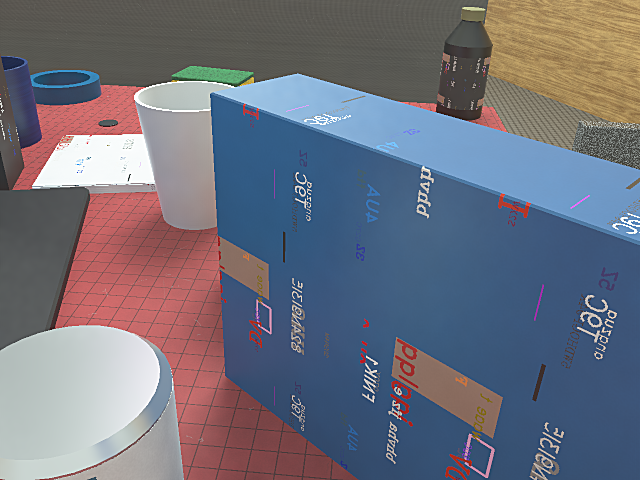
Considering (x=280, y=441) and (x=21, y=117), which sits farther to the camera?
(x=21, y=117)

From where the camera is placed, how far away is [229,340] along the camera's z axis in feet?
1.171

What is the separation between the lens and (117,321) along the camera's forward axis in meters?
0.421

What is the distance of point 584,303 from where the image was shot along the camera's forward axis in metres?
0.191

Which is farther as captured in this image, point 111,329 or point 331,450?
point 331,450

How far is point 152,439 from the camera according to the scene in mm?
203

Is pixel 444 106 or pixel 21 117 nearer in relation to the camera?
pixel 21 117

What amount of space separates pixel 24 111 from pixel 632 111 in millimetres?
3101

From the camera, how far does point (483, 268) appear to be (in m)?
0.213

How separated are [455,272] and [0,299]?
0.333m

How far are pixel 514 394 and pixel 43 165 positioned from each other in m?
0.582

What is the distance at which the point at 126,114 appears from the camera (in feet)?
2.666

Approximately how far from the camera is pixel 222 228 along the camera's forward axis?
0.322 m

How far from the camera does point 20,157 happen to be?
24.95 inches

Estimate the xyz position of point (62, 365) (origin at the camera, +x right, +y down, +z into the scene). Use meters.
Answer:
(-0.092, 0.045, 0.219)

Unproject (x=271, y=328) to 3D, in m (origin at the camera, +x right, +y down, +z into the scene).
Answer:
(-0.026, 0.047, 0.321)
